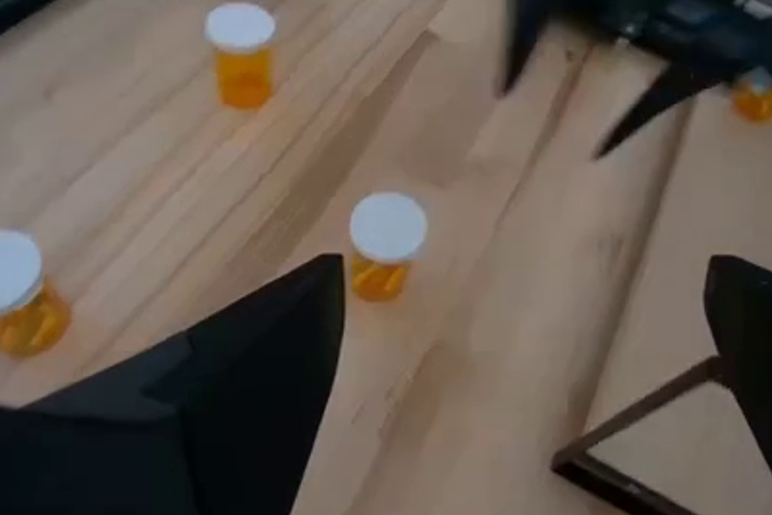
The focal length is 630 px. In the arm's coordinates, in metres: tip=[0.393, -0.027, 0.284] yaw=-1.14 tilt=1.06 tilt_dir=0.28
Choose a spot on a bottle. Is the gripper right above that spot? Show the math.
Bottle: pixel (386, 243)
Spot straight below the gripper: below the picture
Error right in the picture ≈ -0.007 m
Error up in the picture ≈ 0.147 m
Picture right, in the arm's axes = (cos(yaw), sin(yaw)) = (cos(-1.14), sin(-1.14)) = (0.418, -0.909)
Picture up, in the arm's axes = (-sin(yaw), cos(yaw)) = (0.909, 0.418)
Move = error right × picture right + error up × picture up = -0.007 × (0.418, -0.909) + 0.147 × (0.909, 0.418) = (0.131, 0.068) m
New position = tip + move = (0.393, -0.027) + (0.131, 0.068) = (0.524, 0.041) m
Length of the move = √(0.131² + 0.068²) = 0.148 m
Lined up (within 0.02 m)? 0.148 ≥ 0.02, so no
